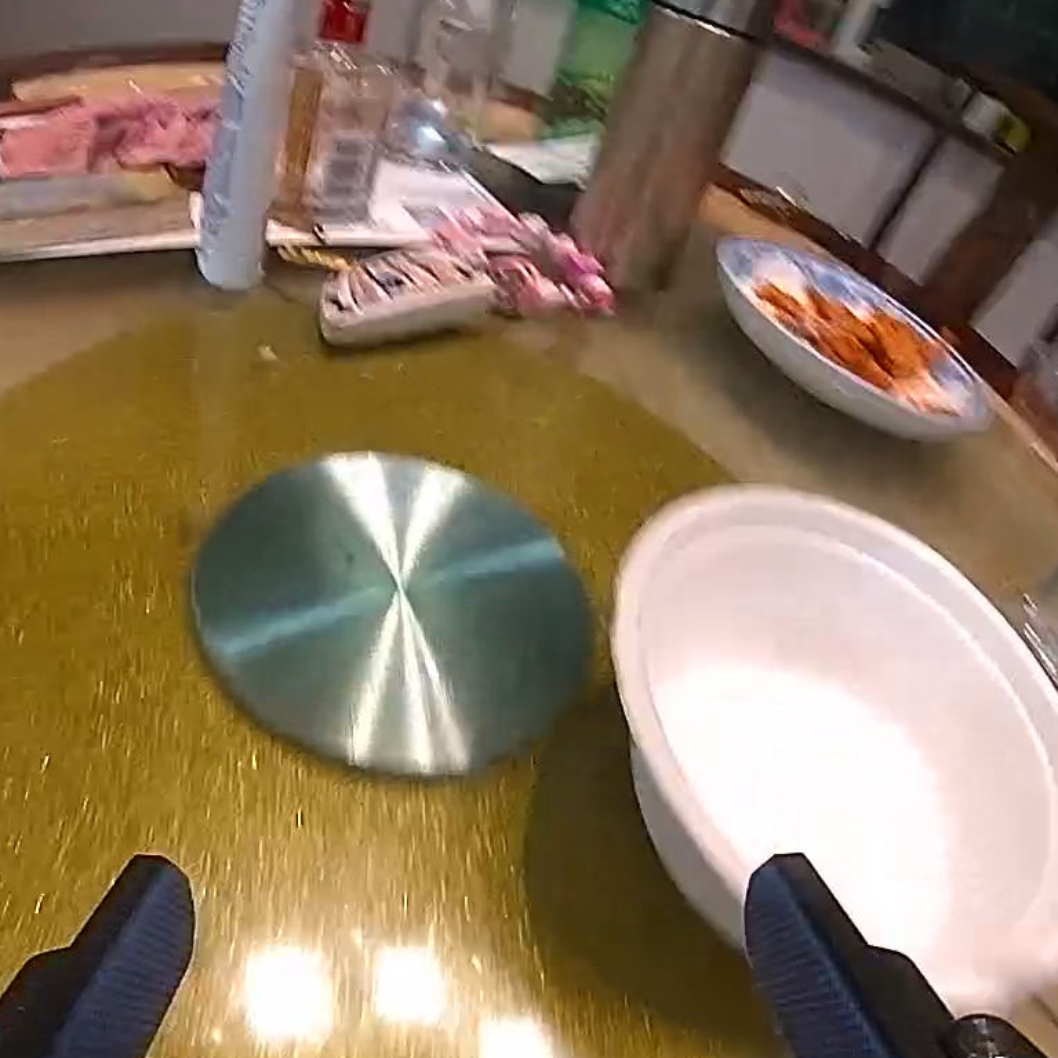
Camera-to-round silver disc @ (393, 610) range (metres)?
0.244 metres
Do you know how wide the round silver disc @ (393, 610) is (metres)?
0.120 metres
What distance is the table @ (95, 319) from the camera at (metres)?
0.326 metres
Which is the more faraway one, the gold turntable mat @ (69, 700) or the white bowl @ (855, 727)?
The white bowl
